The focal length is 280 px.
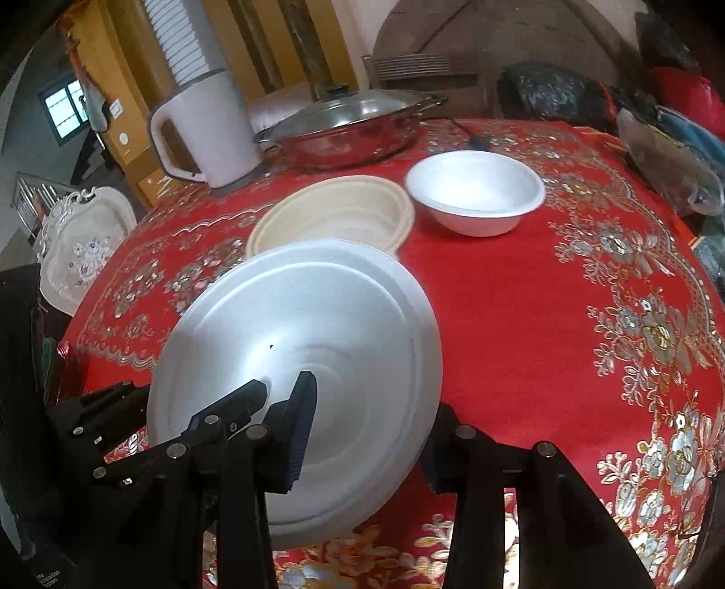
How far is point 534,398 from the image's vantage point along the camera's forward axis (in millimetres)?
143

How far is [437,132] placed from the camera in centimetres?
41.4

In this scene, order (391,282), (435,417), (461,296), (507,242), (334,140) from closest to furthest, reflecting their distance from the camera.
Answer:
(435,417), (391,282), (461,296), (507,242), (334,140)

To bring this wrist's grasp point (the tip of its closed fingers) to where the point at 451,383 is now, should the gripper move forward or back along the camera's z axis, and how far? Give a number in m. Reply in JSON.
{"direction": "forward", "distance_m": 0.036}

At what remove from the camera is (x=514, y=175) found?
230 millimetres

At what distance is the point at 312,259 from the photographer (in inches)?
5.85

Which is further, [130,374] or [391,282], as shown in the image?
[130,374]

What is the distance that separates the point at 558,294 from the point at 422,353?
16.0cm

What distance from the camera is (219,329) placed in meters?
0.156

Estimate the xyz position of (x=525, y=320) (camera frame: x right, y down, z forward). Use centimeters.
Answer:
(12.0, 0.9, 17.6)

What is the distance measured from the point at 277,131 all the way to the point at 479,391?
489mm

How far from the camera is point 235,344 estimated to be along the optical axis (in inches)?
6.38

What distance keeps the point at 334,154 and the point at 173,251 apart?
30.3 centimetres

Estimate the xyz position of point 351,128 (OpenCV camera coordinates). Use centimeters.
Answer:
(-1.0, -22.7, 30.1)

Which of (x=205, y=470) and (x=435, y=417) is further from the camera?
(x=435, y=417)

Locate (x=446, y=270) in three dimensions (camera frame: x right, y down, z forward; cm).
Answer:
(7.2, -3.1, 22.1)

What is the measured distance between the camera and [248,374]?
164mm

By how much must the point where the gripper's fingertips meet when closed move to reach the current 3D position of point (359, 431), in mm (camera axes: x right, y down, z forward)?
(-1, 26, 2)

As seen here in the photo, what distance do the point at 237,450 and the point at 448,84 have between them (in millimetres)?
1001

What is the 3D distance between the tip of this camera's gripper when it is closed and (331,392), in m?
0.028

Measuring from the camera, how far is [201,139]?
37.8cm

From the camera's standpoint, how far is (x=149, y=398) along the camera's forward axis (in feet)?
0.380

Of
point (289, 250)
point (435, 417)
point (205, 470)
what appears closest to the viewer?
point (205, 470)

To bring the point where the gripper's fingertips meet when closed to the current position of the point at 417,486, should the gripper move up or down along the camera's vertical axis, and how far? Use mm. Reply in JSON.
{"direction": "down", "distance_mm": 64}

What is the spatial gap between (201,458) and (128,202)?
3.531ft

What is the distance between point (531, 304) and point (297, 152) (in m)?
0.361
